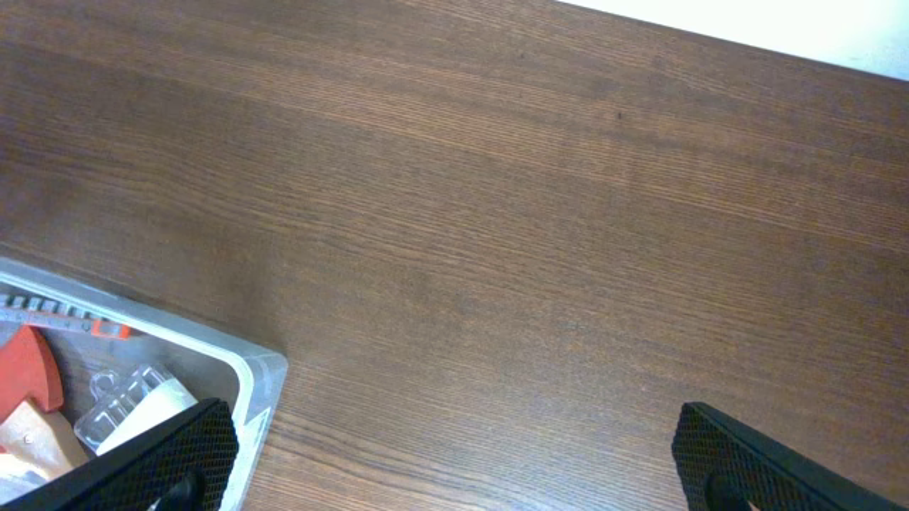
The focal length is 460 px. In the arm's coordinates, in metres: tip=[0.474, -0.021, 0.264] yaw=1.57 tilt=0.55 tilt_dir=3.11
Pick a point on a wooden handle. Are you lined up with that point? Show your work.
Wooden handle: pixel (39, 440)
Where the gripper would land: (445, 341)
Offset right in the image ≈ -0.297 m
Offset up in the image ≈ -0.073 m
Image right, in the arm's axes = (cos(yaw), sin(yaw)) = (cos(1.57), sin(1.57)) = (0.001, 1.000)
Image up, in the arm's axes = (-sin(yaw), cos(yaw)) = (-1.000, 0.001)
Move = offset right × image right + offset up × image up = -0.297 × (0.001, 1.000) + (-0.073) × (-1.000, 0.001) = (0.073, -0.297) m
Goal = tip + move = (0.474, -0.021) + (0.073, -0.297) = (0.547, -0.318) m
Length of the move = √(0.073² + (-0.297)²) = 0.306 m
Lined up (within 0.02 m)? 0.306 ≥ 0.02, so no
